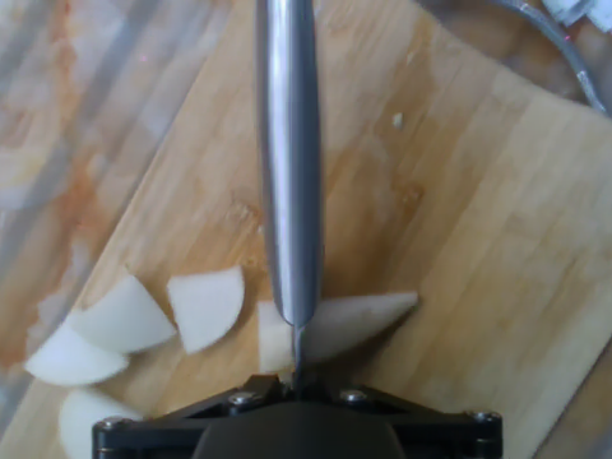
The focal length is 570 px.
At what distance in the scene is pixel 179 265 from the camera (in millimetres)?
220

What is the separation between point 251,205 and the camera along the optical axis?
0.218m

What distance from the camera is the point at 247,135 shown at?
0.704 feet

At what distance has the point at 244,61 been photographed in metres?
0.212
